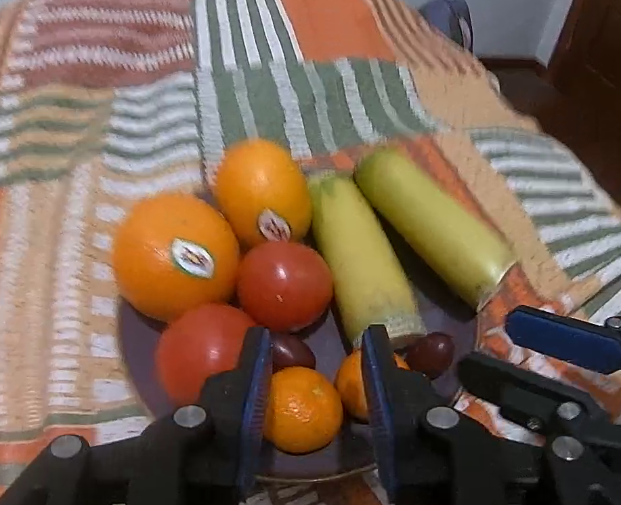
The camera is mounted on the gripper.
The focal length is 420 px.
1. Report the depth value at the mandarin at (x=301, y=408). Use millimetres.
159 millimetres
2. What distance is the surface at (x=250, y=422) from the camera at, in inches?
3 inches
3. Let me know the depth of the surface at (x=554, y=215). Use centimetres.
29 centimetres
